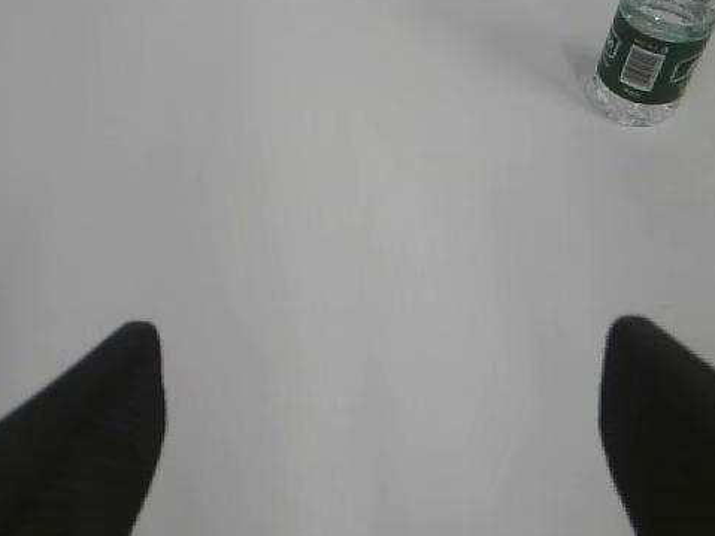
lens-to-bottle seen at (659,35) distance (centimeters): 45.1
the bottle seen at (659,35) sideways distance from gripper (centimeters): 17.1 to the right
